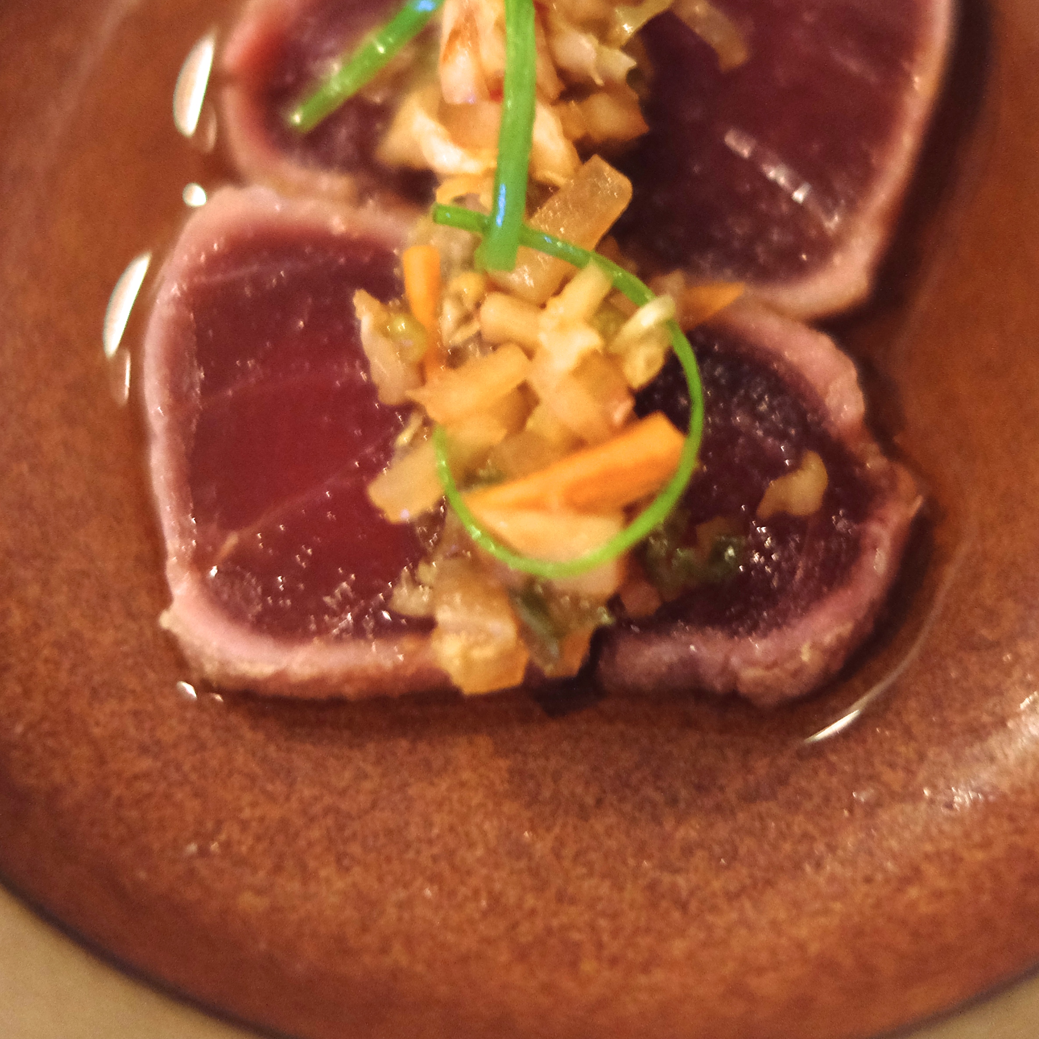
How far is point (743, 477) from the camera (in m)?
0.348
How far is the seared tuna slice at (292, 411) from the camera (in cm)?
35.8
